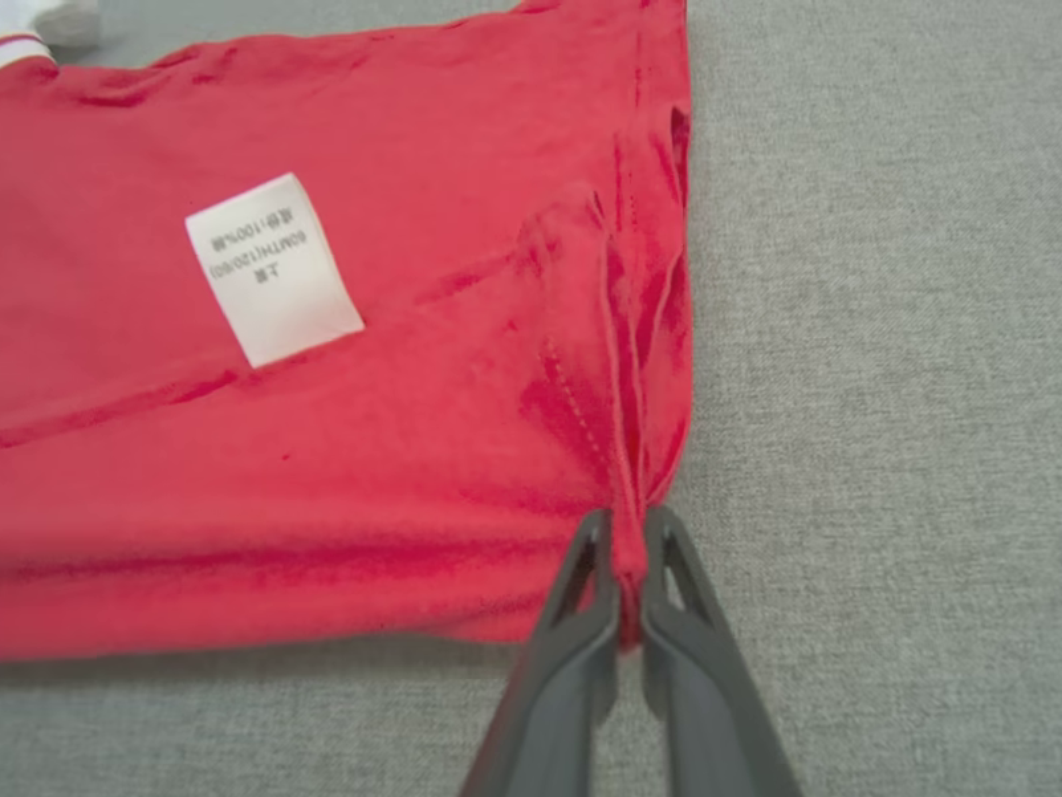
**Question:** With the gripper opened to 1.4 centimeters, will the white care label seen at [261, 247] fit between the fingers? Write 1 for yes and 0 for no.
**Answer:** 0

